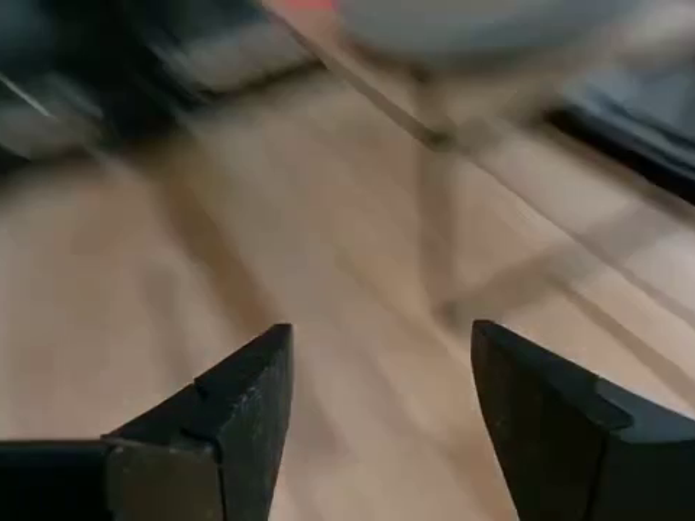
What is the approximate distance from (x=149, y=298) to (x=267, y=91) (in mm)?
322

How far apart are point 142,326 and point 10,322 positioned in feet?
0.386

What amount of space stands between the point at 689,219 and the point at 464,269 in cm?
17.7

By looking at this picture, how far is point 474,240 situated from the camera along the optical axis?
1.224 feet

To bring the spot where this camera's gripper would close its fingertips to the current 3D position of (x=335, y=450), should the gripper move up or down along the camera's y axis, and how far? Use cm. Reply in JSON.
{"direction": "down", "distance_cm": 9.3}

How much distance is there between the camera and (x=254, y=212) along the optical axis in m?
0.428

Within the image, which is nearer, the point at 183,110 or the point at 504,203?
the point at 504,203

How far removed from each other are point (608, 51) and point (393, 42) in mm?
113

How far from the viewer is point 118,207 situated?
1.501 feet

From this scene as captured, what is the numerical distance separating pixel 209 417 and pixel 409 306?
0.283 meters

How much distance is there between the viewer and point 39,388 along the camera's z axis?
32.5 cm

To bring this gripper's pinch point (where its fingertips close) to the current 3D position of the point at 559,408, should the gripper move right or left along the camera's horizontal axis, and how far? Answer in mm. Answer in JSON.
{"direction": "right", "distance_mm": 23}

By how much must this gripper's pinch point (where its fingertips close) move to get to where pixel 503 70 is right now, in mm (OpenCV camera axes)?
(71, -117, 133)

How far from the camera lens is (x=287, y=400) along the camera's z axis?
0.096m

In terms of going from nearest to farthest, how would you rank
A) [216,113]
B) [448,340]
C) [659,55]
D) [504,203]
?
[659,55] < [448,340] < [504,203] < [216,113]

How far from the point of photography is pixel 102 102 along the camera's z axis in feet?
1.765

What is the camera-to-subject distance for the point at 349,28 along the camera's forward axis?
0.259m

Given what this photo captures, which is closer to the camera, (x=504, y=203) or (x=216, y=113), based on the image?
(x=504, y=203)

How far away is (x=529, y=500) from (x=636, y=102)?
1.570 ft

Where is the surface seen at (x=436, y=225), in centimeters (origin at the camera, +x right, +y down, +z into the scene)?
(7.3, -2.9, 39.0)

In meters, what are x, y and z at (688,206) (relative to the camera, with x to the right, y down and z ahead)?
(0.266, -0.042, 0.368)

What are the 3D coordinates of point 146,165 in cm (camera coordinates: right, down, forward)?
(-21.6, -10.2, 50.1)

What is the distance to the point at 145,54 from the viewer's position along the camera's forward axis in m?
0.522

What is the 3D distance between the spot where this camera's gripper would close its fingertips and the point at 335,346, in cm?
21.8

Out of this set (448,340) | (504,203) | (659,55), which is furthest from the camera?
(504,203)

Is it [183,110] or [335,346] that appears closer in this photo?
[335,346]

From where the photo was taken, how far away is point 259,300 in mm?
358
